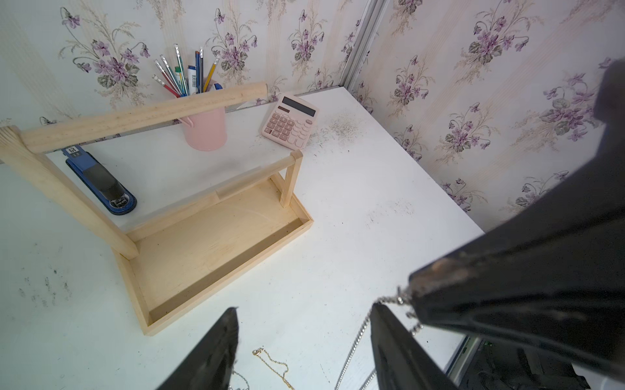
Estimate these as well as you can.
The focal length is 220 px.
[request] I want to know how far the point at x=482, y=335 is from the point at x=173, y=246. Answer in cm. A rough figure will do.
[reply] 43
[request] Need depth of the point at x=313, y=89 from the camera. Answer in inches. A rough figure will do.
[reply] 30
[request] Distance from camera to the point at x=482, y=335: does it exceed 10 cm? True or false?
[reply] false
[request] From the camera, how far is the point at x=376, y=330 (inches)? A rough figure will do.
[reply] 4
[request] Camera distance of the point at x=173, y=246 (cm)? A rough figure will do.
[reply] 38
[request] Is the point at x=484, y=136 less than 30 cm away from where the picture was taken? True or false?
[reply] false
